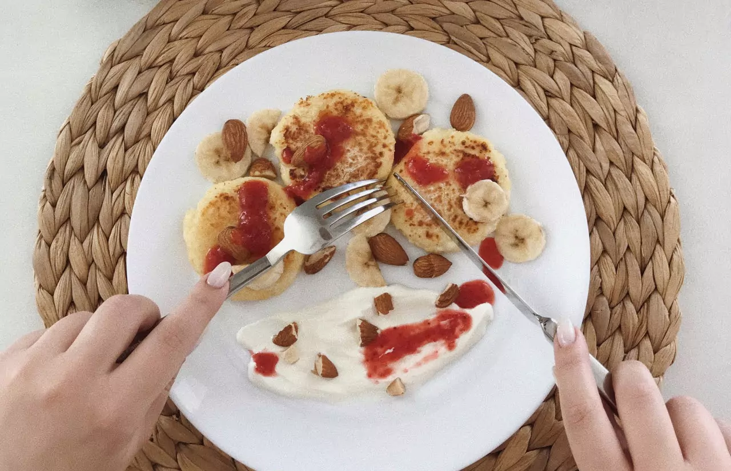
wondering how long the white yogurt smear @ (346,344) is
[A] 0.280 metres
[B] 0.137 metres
[B] 0.137 metres
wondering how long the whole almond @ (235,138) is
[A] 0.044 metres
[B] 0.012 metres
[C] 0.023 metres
[C] 0.023 metres
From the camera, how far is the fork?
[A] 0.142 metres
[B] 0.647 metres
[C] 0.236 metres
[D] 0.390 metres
[D] 0.390 metres
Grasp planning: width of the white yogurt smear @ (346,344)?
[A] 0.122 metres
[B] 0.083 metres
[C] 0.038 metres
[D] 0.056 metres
[D] 0.056 metres
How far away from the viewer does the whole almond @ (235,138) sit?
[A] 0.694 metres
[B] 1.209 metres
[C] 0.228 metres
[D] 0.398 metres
[D] 0.398 metres
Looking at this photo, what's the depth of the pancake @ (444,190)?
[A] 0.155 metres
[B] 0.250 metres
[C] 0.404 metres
[C] 0.404 metres
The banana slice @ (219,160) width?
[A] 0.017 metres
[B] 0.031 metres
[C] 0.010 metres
[B] 0.031 metres
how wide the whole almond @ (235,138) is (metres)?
0.013 metres.
